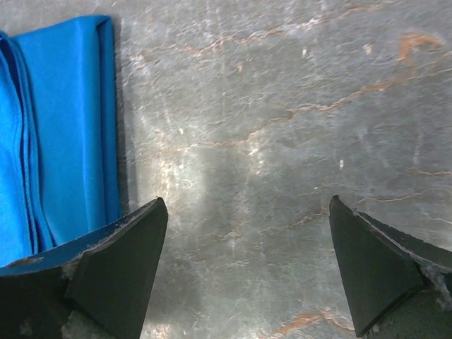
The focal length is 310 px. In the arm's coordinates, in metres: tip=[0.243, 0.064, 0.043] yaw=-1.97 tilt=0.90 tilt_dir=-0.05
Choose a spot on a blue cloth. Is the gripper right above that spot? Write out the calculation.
Blue cloth: at (39, 74)
Going straight down, the gripper lands at: (272, 194)
Offset right in the image: about -0.188 m
Offset up in the image: about 0.087 m
Image right, in the arm's axes = (cos(yaw), sin(yaw)) = (cos(-1.97), sin(-1.97)) = (-0.389, -0.921)
Image up, in the arm's axes = (-sin(yaw), cos(yaw)) = (0.921, -0.389)
Move = offset right * image right + offset up * image up = -0.188 * (-0.389, -0.921) + 0.087 * (0.921, -0.389) = (0.153, 0.139) m
New position = tip + move = (0.243, 0.064) + (0.153, 0.139) = (0.396, 0.203) m
Distance to move = sqrt(0.153^2 + 0.139^2) = 0.207 m
Lined up (within 0.02 m)? 0.207 >= 0.02, so no
